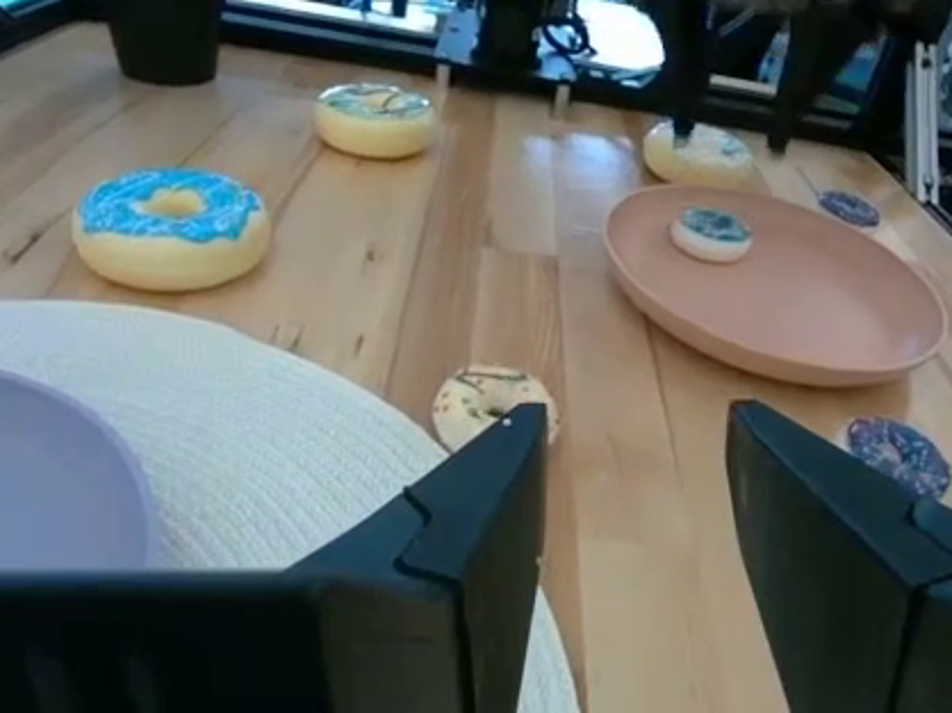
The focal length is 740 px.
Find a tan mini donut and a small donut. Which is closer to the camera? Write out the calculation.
Tan mini donut: pixel (483, 390), depth ≈ 28.5 cm
Small donut: pixel (169, 226), depth ≈ 31.7 cm
Compare the depths: 28.5 < 31.7
Closer to the camera: tan mini donut
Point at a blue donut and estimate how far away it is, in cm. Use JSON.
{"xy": [112, 212], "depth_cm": 32.0}
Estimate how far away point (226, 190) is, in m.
0.356
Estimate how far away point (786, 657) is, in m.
0.085
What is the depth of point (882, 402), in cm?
36.5
